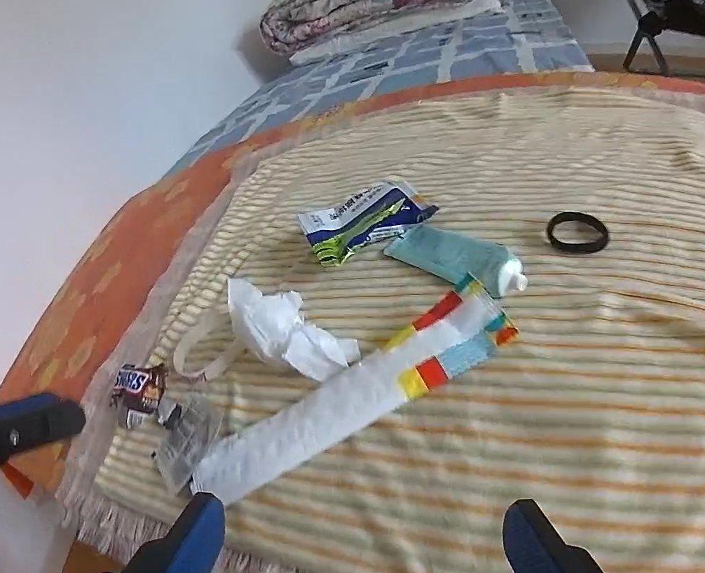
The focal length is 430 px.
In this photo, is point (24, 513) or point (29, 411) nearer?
point (29, 411)

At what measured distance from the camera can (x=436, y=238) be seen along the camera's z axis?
0.955 feet

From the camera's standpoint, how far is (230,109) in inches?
50.78

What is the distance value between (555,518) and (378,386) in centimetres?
10.9

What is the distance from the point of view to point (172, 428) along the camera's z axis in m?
0.277

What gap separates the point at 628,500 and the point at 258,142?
0.716 m

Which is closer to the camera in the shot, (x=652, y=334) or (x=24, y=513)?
(x=652, y=334)

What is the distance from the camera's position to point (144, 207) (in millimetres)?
794

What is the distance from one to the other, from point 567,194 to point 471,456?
0.207 metres

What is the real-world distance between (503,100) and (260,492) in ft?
1.449

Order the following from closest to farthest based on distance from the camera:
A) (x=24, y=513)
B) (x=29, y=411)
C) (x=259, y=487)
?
(x=29, y=411) < (x=259, y=487) < (x=24, y=513)

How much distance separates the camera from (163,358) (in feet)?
1.104

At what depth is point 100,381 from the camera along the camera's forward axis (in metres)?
0.366

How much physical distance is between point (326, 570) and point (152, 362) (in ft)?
0.785

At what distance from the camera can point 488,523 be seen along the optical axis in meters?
0.158

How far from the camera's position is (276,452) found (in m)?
0.214

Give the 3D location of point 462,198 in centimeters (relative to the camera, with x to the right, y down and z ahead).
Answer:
(8.3, -7.0, 32.4)

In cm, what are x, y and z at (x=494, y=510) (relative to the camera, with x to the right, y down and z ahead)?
(6.2, 9.4, 16.1)

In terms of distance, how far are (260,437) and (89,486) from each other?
7.65 inches

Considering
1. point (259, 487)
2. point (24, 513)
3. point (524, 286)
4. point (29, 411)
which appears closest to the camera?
point (29, 411)

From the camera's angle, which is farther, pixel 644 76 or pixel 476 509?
pixel 644 76

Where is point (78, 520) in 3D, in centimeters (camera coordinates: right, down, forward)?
(-23.4, 18.0, 26.7)

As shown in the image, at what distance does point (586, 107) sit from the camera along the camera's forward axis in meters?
0.370
